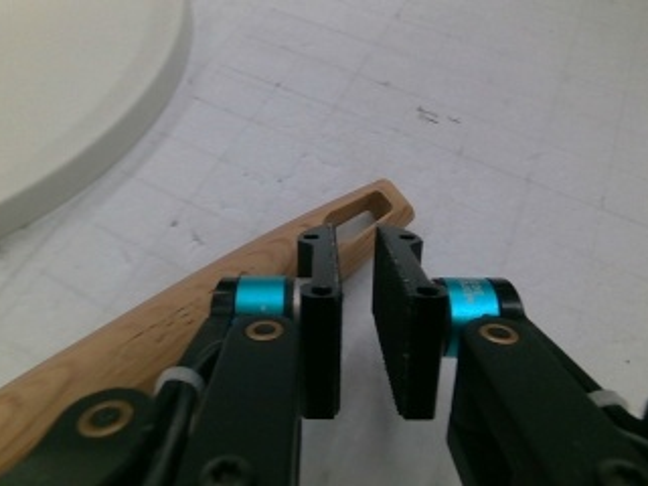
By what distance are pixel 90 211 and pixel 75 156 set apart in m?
0.017

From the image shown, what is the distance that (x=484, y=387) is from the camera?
61mm

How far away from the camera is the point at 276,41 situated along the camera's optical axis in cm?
17.7

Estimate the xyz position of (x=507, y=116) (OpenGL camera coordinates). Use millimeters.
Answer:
(68, 47, -163)

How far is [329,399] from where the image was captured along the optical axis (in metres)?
0.079

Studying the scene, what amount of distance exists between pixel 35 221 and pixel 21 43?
0.071m

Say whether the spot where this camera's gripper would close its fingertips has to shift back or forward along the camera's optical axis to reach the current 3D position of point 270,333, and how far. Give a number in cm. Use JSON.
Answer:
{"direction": "back", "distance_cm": 4.6}

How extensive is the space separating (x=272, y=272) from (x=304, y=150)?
0.062 meters

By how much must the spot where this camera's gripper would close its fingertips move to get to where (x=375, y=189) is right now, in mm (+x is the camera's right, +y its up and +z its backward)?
(7, 23, -10)

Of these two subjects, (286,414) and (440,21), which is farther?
(440,21)

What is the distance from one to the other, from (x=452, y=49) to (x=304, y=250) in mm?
131

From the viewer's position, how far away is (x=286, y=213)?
138 millimetres

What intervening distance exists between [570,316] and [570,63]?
0.368ft

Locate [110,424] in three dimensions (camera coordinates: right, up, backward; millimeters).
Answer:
(-27, -23, -54)

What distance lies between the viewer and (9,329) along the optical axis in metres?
0.115

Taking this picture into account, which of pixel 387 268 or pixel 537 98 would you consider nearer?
pixel 387 268

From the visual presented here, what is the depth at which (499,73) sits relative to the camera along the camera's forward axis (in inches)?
6.87

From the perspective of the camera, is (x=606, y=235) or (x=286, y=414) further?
(x=606, y=235)

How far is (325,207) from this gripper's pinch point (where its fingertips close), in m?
0.019

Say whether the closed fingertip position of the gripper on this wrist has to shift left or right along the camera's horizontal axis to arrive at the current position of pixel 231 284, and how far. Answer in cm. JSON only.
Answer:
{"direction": "left", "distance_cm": 2.4}

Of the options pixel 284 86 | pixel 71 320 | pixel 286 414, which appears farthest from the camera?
pixel 284 86

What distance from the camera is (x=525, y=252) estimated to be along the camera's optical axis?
0.136m

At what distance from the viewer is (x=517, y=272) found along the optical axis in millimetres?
132

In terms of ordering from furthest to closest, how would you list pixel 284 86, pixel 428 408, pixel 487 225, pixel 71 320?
pixel 284 86, pixel 487 225, pixel 71 320, pixel 428 408

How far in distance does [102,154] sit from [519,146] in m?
0.141

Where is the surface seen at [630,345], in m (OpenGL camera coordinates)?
(0.085, -0.028, -0.123)

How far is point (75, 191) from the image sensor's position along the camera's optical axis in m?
0.136
